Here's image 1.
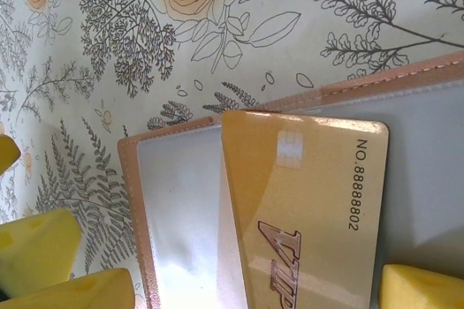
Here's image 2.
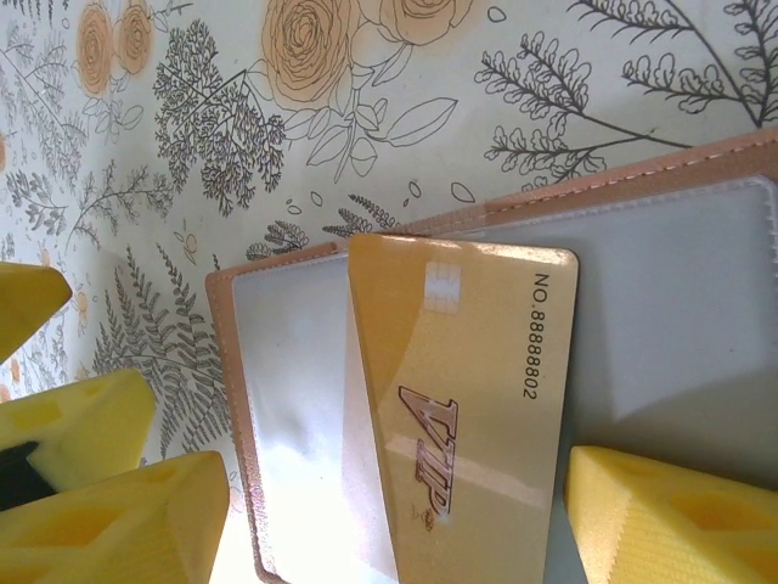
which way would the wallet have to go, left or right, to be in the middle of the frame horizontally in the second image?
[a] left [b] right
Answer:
[a] left
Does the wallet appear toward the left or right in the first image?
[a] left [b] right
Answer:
[b] right
